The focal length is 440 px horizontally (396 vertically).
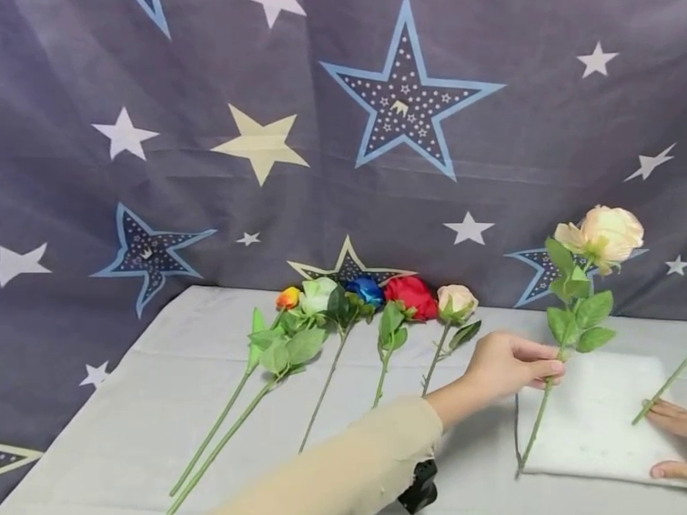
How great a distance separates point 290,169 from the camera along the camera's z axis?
606 mm

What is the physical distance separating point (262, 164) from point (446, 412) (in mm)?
405

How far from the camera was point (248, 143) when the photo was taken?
0.582 metres

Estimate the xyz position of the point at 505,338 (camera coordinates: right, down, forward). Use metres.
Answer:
(0.162, 0.091, 0.422)

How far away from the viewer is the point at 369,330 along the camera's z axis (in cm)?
64.2

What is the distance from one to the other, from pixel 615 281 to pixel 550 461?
12.21 inches

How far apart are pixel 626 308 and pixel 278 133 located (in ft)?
1.840

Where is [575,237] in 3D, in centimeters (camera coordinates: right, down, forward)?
(26.1, -2.6, 45.9)

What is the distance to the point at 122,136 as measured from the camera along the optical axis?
57.8 cm

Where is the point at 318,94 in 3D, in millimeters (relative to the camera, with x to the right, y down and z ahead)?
(-26, -205, 524)

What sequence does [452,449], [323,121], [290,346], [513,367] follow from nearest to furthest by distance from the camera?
[513,367] < [452,449] < [323,121] < [290,346]

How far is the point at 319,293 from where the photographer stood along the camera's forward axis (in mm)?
664

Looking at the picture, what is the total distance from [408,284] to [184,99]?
0.373 m

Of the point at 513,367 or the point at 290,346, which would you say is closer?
the point at 513,367

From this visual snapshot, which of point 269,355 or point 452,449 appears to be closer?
point 452,449

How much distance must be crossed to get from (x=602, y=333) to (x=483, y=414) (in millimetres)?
187

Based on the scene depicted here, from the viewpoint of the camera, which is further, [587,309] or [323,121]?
[323,121]

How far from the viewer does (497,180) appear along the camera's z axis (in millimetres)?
483

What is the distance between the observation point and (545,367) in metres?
0.419

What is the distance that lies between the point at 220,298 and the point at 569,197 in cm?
55.3

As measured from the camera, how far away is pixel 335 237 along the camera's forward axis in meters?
0.639

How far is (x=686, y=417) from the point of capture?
0.407 meters

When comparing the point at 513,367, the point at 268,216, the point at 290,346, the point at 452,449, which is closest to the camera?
the point at 513,367
